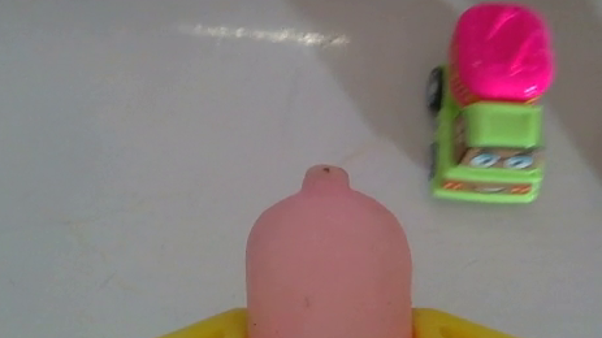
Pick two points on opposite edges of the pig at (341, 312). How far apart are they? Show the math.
Actual size ≈ 2.6 cm
Opposite edges: (247, 312), (411, 312)
Size in the image = 411 - 247 = 164 px
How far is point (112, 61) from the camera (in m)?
0.170
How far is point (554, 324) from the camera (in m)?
0.144
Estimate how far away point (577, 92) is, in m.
0.165
